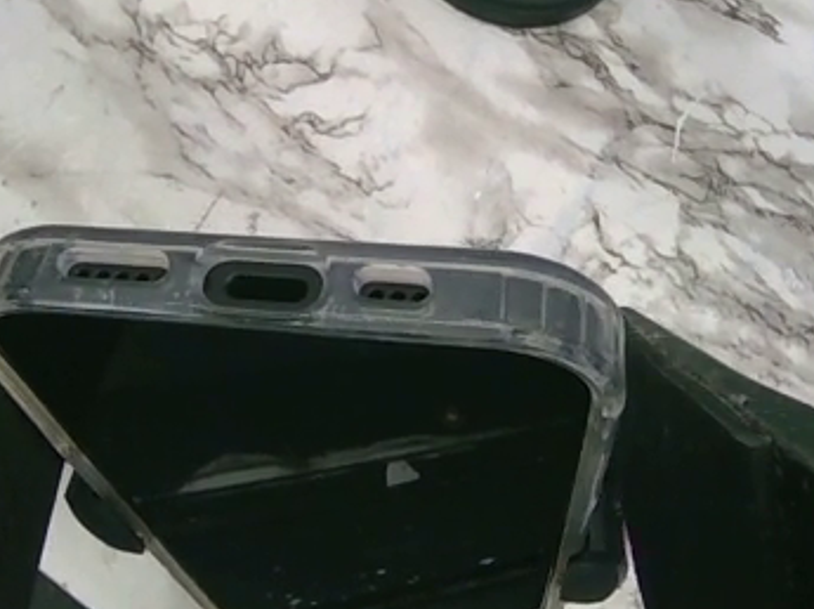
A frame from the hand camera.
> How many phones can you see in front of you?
One.
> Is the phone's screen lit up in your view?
No, it's dark.
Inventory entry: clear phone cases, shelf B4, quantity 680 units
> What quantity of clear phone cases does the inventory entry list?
The entry lists 680 units of clear phone cases.
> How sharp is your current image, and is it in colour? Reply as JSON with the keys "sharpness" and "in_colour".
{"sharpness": "somewhat soft", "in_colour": true}
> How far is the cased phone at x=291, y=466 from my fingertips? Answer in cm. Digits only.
3
